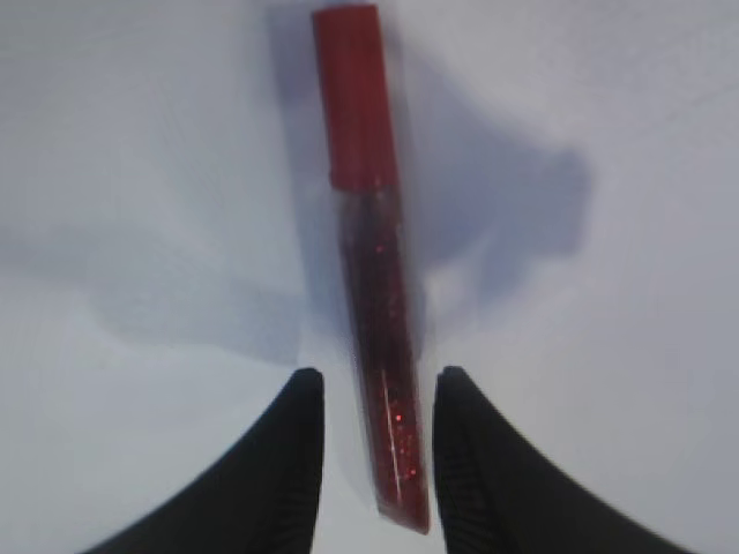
**Question:** To aim at the tube, where should the TCP go, across and up or down?
**Answer:** 3mm to the left, 27mm up

**Question:** How far forward until the jaws are level with the tube?
**Answer:** 14mm

